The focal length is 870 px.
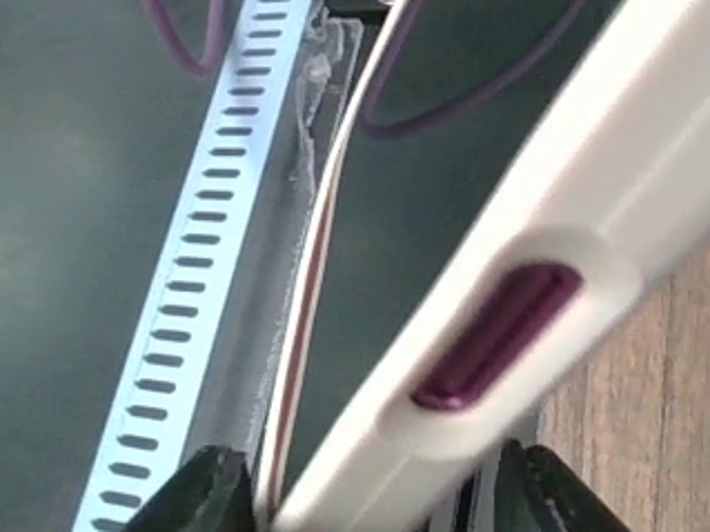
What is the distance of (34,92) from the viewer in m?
0.46

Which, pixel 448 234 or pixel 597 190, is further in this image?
pixel 448 234

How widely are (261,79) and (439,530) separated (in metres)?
0.22

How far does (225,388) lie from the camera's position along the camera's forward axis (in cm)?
35.2

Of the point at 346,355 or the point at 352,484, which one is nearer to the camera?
the point at 352,484

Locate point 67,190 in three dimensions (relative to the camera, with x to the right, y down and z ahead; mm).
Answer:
(-139, -37, 421)

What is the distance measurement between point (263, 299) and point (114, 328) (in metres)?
0.07

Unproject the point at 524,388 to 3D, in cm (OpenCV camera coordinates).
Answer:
(1.2, 0.9, 6.3)

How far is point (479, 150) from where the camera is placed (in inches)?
14.15

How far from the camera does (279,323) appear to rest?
1.164 feet

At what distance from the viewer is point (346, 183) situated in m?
0.37

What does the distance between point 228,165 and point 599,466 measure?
0.20 metres

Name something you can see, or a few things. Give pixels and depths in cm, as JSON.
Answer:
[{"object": "purple side button", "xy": [492, 332], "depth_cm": 6.1}]

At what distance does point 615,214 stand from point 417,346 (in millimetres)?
17

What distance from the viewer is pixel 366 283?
35.2 centimetres

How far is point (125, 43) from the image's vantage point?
0.45 metres

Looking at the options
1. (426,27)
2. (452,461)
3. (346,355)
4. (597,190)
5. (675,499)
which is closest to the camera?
(597,190)

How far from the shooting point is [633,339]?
1.020 feet
